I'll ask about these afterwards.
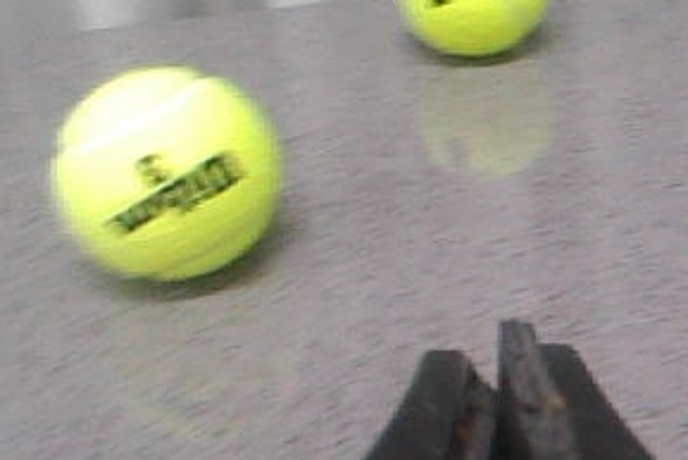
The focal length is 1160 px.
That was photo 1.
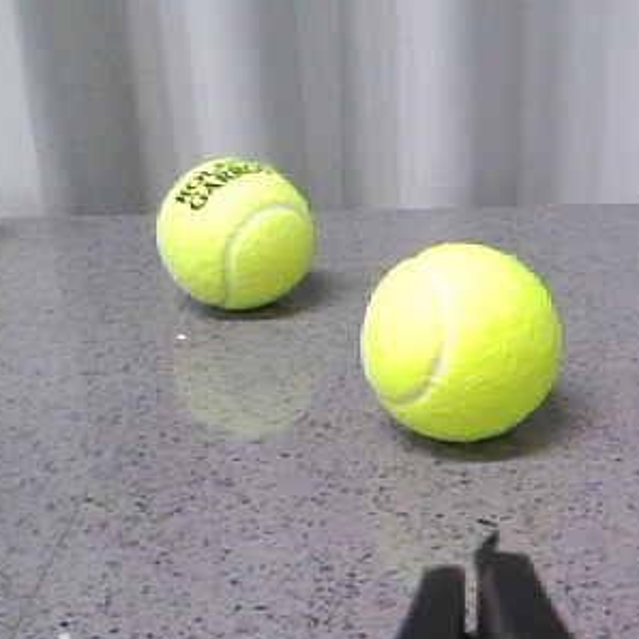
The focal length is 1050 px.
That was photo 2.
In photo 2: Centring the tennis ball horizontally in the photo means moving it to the left.
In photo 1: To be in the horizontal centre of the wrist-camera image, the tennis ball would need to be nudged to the right.
